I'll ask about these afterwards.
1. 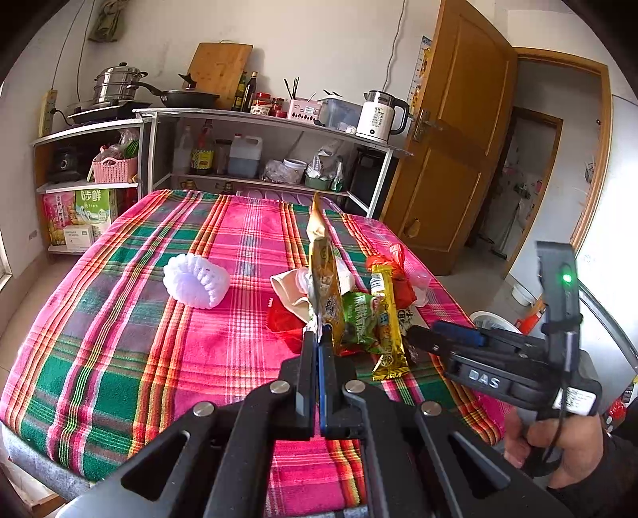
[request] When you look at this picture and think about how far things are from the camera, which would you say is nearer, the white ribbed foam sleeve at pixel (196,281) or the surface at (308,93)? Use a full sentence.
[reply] Comparing how far the white ribbed foam sleeve at pixel (196,281) and the surface at (308,93) are from the camera, the nearer is the white ribbed foam sleeve at pixel (196,281).
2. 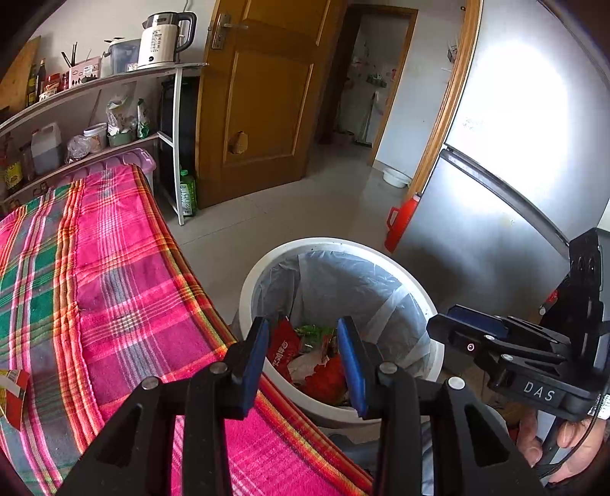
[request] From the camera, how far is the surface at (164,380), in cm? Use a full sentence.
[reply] The surface at (164,380) has a depth from the camera of 11.7 centimeters.
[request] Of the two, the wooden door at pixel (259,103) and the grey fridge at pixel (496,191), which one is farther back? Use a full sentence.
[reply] Out of the wooden door at pixel (259,103) and the grey fridge at pixel (496,191), the one further from the camera is the wooden door.
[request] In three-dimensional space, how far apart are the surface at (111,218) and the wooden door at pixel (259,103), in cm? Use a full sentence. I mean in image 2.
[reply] A string stretched from the surface at (111,218) to the wooden door at pixel (259,103) would measure 105.6 centimeters.
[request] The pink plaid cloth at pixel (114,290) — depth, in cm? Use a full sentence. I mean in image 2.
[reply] The estimated depth of the pink plaid cloth at pixel (114,290) from the camera is 15.2 centimeters.
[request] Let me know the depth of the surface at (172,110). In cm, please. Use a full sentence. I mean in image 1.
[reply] Along the camera's viewing axis, the surface at (172,110) is 64.6 centimeters out.
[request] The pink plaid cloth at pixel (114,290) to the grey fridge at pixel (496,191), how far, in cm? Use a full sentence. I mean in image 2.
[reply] The actual distance between the pink plaid cloth at pixel (114,290) and the grey fridge at pixel (496,191) is close to 70.2 centimeters.
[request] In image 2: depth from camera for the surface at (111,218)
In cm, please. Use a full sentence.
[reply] The camera sees the surface at (111,218) at a depth of 21.2 centimeters.
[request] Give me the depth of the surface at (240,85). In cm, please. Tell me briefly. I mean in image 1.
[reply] The surface at (240,85) is at a depth of 94.0 centimeters.
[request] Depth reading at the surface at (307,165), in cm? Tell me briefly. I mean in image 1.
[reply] The surface at (307,165) is at a depth of 125.7 centimeters.
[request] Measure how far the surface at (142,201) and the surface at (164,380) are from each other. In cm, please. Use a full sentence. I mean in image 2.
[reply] The distance of the surface at (142,201) from the surface at (164,380) is about 23.6 centimeters.
